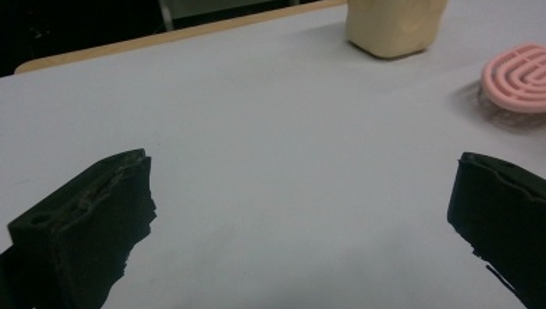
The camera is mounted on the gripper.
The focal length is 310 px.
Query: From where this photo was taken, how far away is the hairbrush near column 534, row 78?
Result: ~10 inches
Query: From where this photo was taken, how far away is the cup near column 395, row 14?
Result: ~12 inches
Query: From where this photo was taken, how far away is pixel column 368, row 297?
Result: ~6 inches
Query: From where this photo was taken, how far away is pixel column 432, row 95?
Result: ~11 inches
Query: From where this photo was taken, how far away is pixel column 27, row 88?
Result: ~13 inches
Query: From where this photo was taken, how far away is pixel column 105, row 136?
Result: ~10 inches
